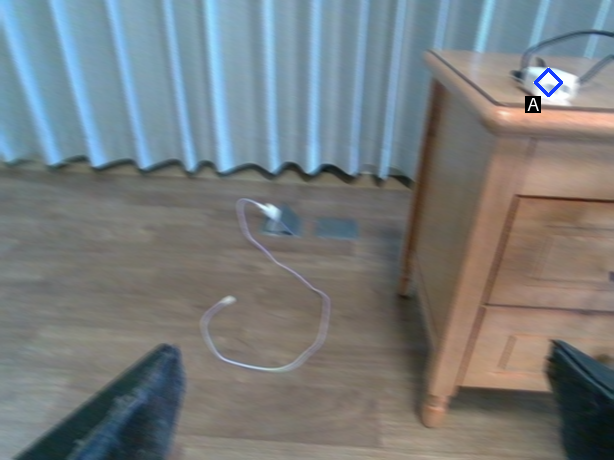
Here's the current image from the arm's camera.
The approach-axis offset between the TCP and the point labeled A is 387 millimetres.
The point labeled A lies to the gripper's right.
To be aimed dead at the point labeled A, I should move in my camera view up.
